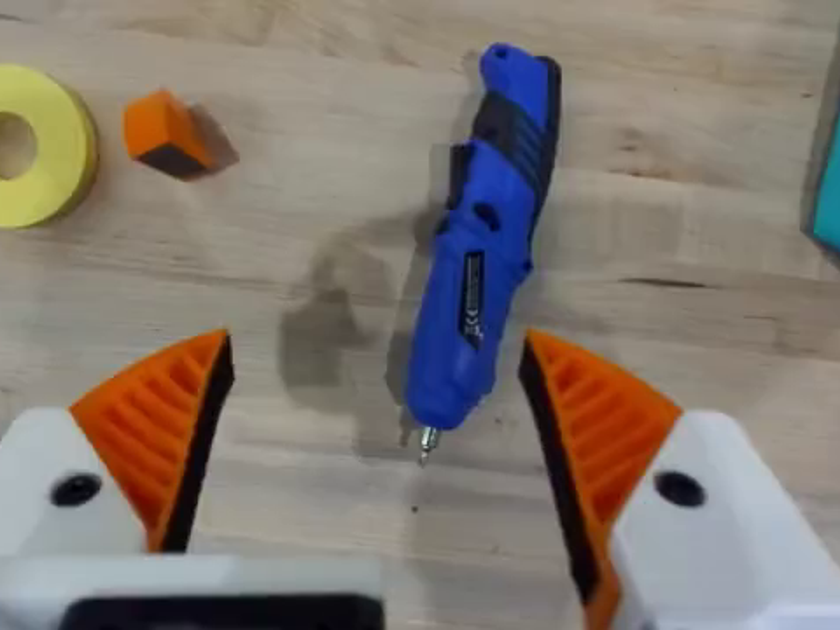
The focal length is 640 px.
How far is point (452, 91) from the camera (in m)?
0.363
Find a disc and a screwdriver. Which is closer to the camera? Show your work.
Disc: pixel (6, 147), depth ≈ 36.1 cm
Screwdriver: pixel (483, 245), depth ≈ 32.7 cm
Depths: 32.7 < 36.1
Closer: screwdriver
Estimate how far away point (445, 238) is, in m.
0.334
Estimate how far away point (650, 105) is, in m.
0.364
